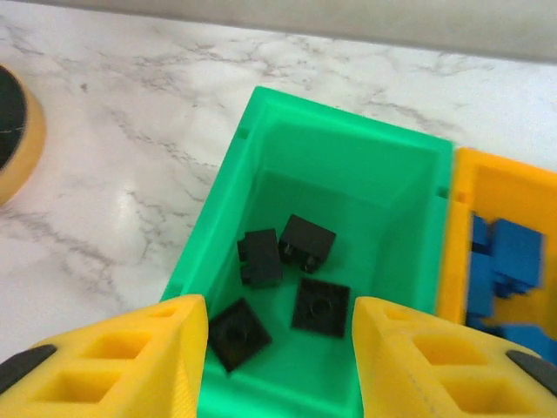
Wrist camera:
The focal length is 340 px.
- From this photo, how wide is the small black plastic brick seen at (238, 335) (mm)? Return JSON.
- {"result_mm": 30}
- How far does the camera sit from the yellow bin seen at (493, 186) (mm)? Return JSON.
- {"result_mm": 199}
- I need the actual distance from the small black plastic brick seen at (238, 335) to the yellow bin seen at (493, 186), not the on-screen one. Report lengths in mm. Return JSON.
- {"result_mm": 173}
